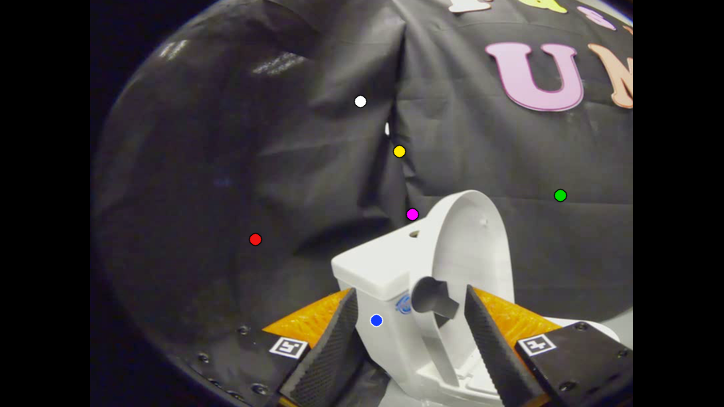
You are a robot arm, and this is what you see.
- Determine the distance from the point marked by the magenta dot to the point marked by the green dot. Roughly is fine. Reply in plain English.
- The 3D distance between the point marked by the magenta dot and the point marked by the green dot comes to 477 millimetres.
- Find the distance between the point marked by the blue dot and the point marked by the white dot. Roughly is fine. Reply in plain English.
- Going straight from the point marked by the blue dot to the point marked by the white dot covers 557 millimetres.
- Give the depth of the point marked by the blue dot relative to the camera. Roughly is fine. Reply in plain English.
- The distance from the camera to the point marked by the blue dot comes out to 280 millimetres.
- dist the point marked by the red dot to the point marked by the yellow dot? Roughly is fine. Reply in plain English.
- The point marked by the red dot and the point marked by the yellow dot sit about 517 millimetres from each other.
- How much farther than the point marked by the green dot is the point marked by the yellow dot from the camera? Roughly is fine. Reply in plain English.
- How much farther the point marked by the yellow dot is than the point marked by the green dot from the camera: 244 millimetres.
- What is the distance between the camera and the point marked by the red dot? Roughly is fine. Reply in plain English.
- The distance between the lens and the point marked by the red dot is 350 millimetres.
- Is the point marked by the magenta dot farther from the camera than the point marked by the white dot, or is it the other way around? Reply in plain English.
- Of the point marked by the magenta dot and the point marked by the white dot, the one farther from the camera is the point marked by the magenta dot.
